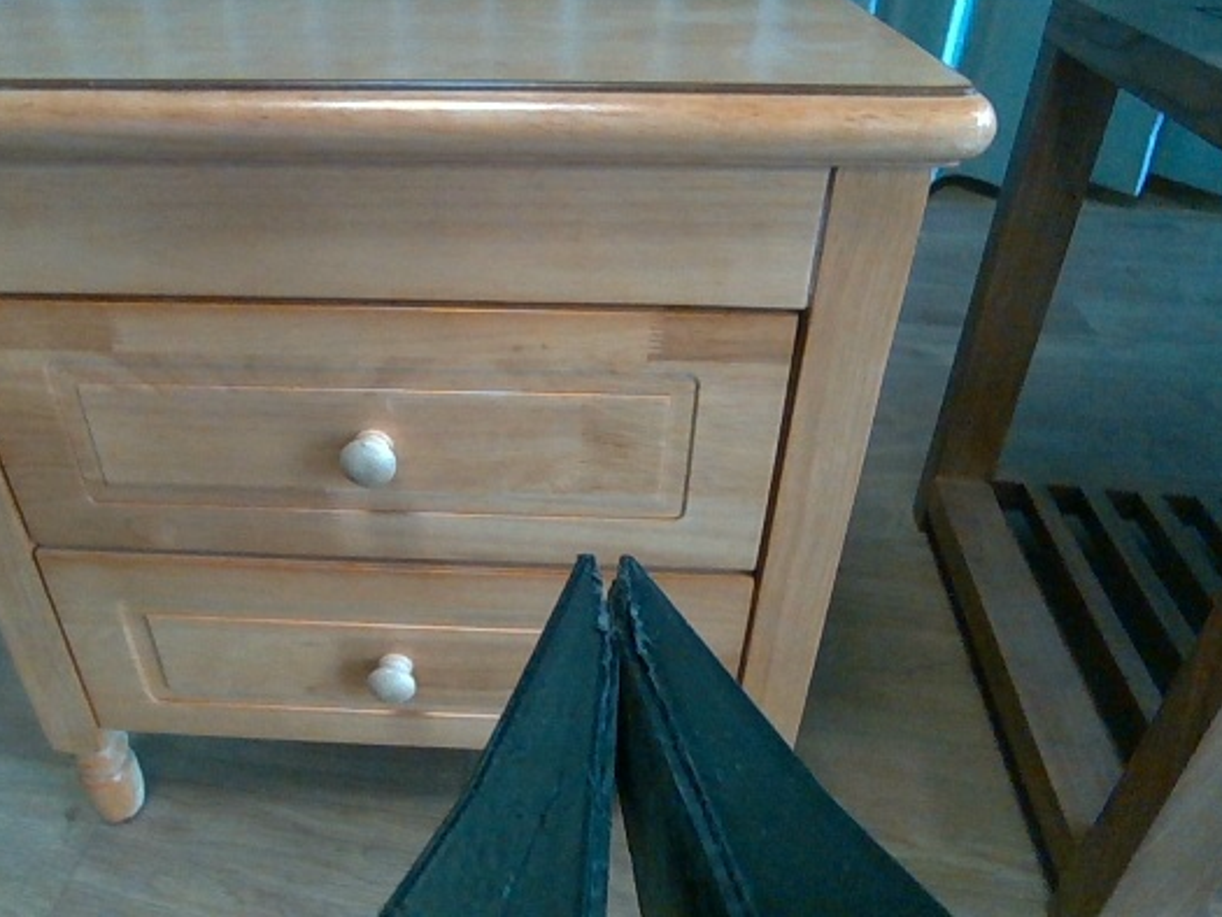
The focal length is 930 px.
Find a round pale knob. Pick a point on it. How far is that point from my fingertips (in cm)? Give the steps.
Where the fingertips would meet: pixel (582, 577), depth ≈ 10.0 cm
Round pale knob: pixel (371, 459), depth ≈ 41.0 cm
Ahead = object depth - fingertip depth = 41.0 - 10.0 = 31.0 cm
Right of the fingertips ≈ -6.9 cm
Down from the fingertips ≈ 1.7 cm
Straight-line distance = sqrt(ahead^2 + right^2 + down^2) = sqrt(31.0^2 + (-6.9)^2 + 1.7^2) = 31.8 cm
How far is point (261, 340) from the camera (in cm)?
40.0
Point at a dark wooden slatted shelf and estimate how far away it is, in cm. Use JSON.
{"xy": [1102, 501], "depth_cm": 79.9}
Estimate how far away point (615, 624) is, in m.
0.085
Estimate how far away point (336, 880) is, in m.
0.585
